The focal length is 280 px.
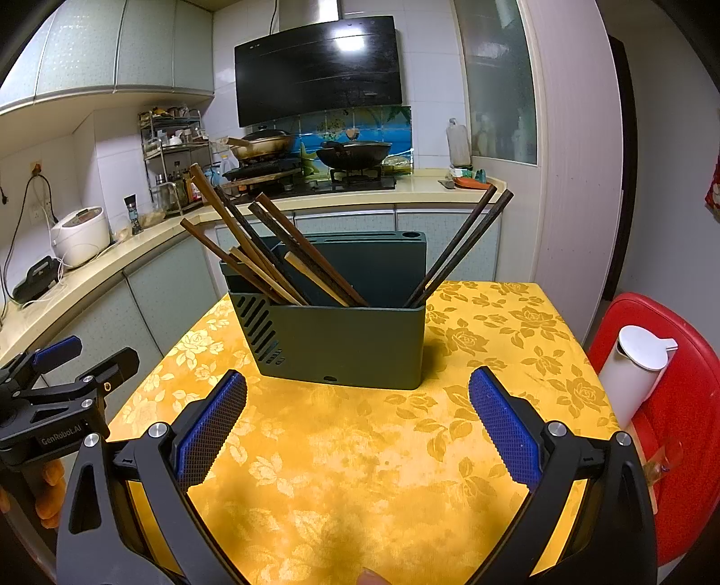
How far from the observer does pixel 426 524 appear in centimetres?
16.5

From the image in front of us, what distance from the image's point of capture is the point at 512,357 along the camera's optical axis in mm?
327

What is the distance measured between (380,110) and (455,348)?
1.316 m

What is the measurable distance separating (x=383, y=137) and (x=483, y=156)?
0.531 metres

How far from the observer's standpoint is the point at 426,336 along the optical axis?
0.387 metres

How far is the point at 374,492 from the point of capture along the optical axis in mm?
200

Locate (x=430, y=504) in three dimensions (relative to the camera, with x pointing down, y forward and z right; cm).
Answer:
(18.0, 18.2, 6.3)

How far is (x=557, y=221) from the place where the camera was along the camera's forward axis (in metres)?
0.583

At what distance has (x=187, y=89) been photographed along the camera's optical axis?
0.954 meters

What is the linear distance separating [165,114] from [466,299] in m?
1.564

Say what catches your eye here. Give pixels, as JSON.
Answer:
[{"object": "red stool", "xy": [692, 405]}]

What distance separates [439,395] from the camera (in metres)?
0.293

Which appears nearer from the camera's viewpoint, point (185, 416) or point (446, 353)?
point (185, 416)

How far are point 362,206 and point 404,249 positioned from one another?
70.7 cm

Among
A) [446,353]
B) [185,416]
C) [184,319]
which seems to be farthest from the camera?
[184,319]

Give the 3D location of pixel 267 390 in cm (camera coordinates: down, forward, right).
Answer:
(11.9, 32.0, -11.3)

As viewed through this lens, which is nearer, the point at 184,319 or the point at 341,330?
the point at 341,330

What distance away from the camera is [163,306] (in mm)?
828
